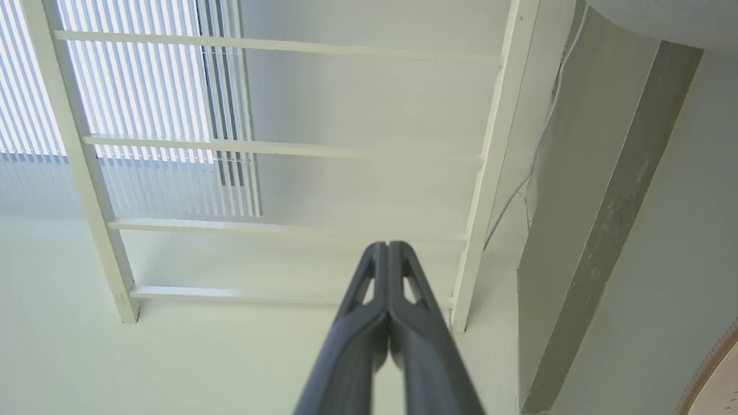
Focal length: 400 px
Q1. Find out if the spot at [727, 394] is farther than 600 mm from the camera
Yes or no?
A1. No

Q2. Please report the distance between the lens and the spot at [253, 396]. I need it in mm.
A2. 872 mm

Q3. distance from the spot at [727, 394] to the spot at [150, 308]? I need it in mm.
A3. 1041 mm

Q4. What's the camera's distance to the spot at [679, 177]? I need it in mm.
A4. 558 mm

Q5. Which is nearer to the camera, would you say: the spot at [150, 308] or the spot at [653, 384]?
A5. The spot at [653, 384]

